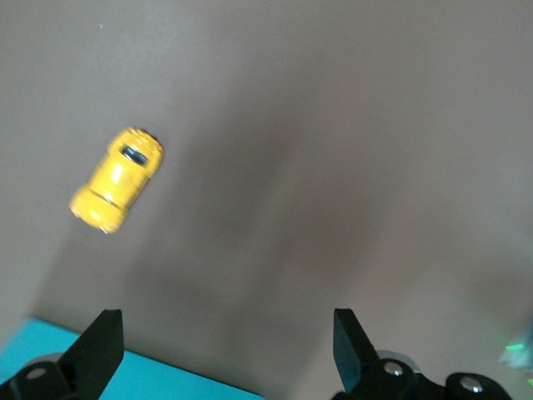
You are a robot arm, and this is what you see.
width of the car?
The real width of the car is roughly 0.047m.
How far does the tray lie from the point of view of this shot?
The tray is at a depth of 0.386m.
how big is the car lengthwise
The longest visible dimension of the car is 0.105m.
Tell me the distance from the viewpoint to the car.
The estimated depth of the car from the camera is 0.334m.
